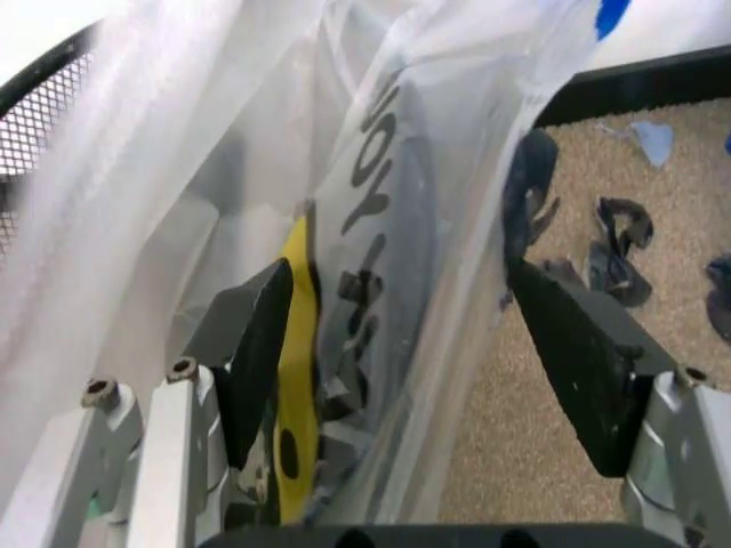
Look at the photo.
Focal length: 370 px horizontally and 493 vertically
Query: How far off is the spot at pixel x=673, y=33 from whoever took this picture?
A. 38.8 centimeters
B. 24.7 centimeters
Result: A.
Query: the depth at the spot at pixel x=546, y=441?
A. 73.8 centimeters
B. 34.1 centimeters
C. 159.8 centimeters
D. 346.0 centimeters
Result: B.
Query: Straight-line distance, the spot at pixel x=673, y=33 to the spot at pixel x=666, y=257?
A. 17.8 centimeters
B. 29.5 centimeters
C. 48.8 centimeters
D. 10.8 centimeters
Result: A.
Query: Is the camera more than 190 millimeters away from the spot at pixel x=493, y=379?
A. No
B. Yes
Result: B.
